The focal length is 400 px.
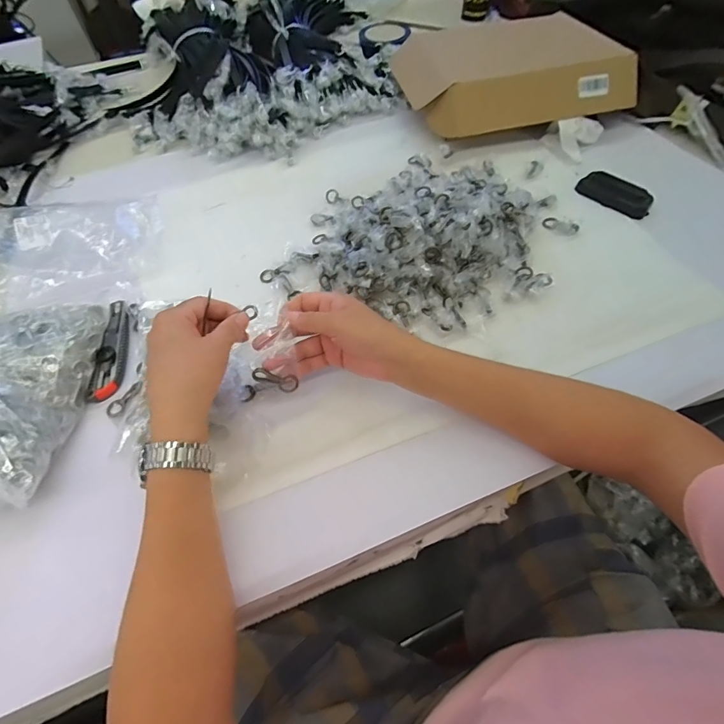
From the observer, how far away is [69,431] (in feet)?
1.46

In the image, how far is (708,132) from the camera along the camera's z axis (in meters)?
0.69

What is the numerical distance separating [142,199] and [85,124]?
32.8 cm

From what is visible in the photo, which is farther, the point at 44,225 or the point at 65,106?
the point at 65,106

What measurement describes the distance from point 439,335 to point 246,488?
285 millimetres

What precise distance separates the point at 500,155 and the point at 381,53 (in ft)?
1.30

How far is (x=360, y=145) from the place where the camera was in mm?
776

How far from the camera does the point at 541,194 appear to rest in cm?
63.1

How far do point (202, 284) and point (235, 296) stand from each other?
0.207 feet

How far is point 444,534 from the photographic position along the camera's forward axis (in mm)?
441

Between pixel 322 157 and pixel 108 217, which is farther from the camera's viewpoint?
pixel 322 157

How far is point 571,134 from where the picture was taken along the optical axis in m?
0.69

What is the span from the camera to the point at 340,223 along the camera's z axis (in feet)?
2.00

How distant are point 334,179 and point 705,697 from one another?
2.367 feet

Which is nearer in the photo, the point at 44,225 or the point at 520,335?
the point at 520,335

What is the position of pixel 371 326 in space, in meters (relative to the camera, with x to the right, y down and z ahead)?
(0.009, -0.034, 0.387)

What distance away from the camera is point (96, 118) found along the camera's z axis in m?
0.82

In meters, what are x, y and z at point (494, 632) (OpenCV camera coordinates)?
(0.169, 0.346, 0.517)

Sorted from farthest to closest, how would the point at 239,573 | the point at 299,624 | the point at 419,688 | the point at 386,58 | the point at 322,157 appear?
the point at 386,58, the point at 322,157, the point at 299,624, the point at 419,688, the point at 239,573

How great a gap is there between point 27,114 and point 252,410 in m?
0.79

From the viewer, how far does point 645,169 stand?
796 millimetres

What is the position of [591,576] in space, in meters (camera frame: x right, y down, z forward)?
(0.283, 0.264, 0.499)

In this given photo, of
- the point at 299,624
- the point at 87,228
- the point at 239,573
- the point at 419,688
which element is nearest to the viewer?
the point at 239,573
